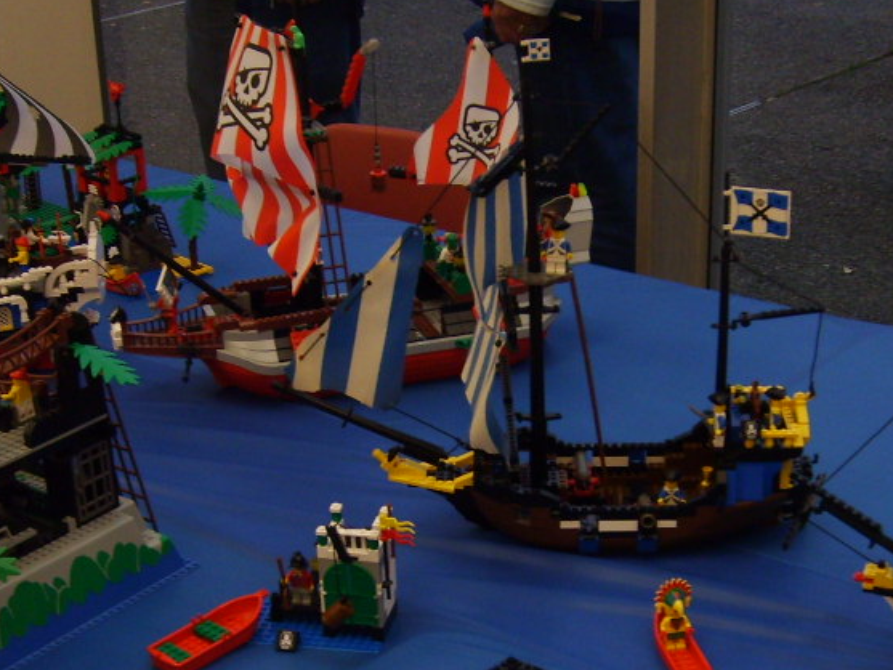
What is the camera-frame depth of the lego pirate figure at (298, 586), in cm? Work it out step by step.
Edges: (299, 550), (299, 615)
True span parallel to the image plane ≈ 5.1 cm
Apparent span = 615 - 550 = 65 px
Focal length ≈ 1660 px
Depth = focal length · true span / apparent span = 1660 · 5.1 / 65 = 130.2 cm
